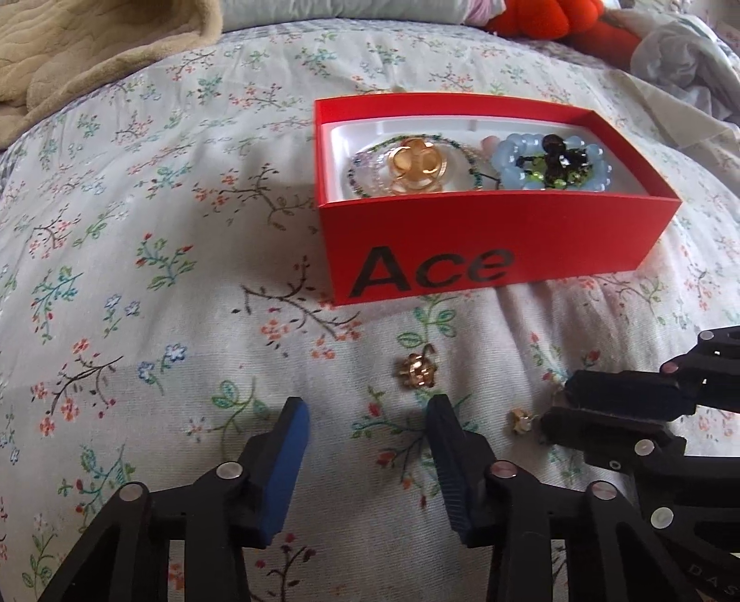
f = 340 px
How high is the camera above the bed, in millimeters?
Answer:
119 millimetres
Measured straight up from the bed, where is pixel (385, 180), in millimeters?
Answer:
33 millimetres
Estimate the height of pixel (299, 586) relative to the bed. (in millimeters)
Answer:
0 millimetres
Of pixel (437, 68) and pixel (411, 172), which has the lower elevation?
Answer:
pixel (437, 68)
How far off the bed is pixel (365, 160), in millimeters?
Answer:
32 millimetres
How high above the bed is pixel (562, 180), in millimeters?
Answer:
47 millimetres
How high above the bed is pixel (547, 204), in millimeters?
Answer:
53 millimetres
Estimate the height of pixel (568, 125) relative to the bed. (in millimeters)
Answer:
55 millimetres
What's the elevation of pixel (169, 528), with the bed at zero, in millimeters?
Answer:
40 millimetres
